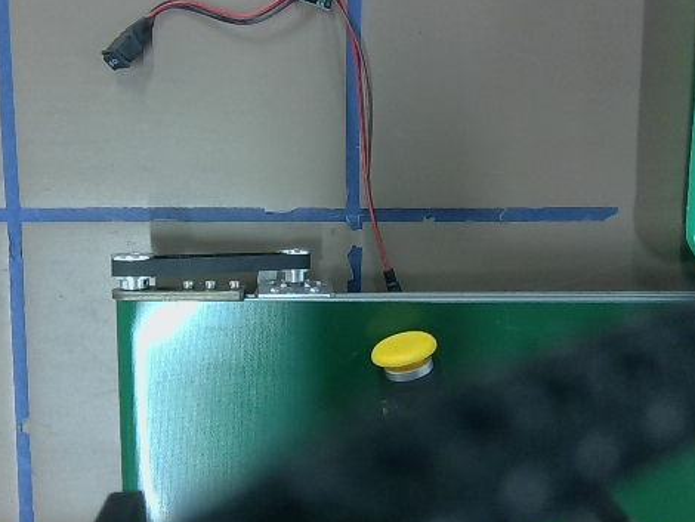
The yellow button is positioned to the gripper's right.
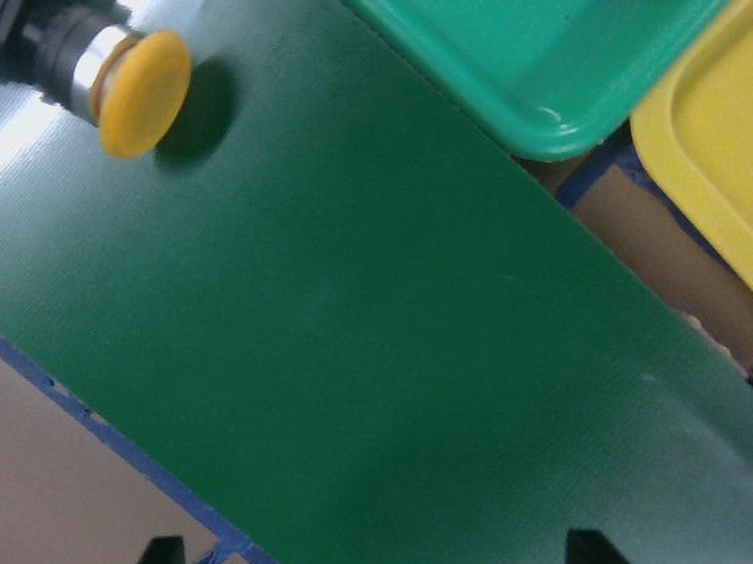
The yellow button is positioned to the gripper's left.
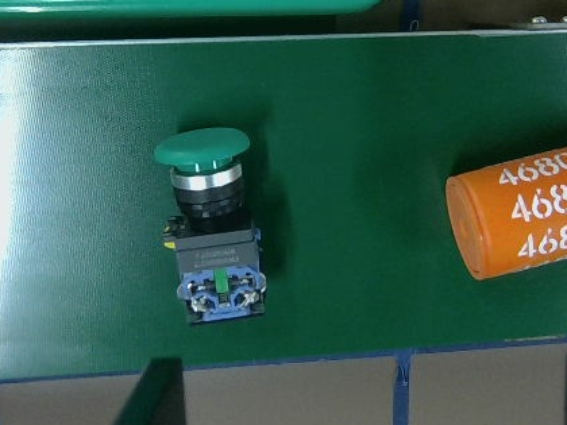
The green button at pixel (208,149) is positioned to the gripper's left.
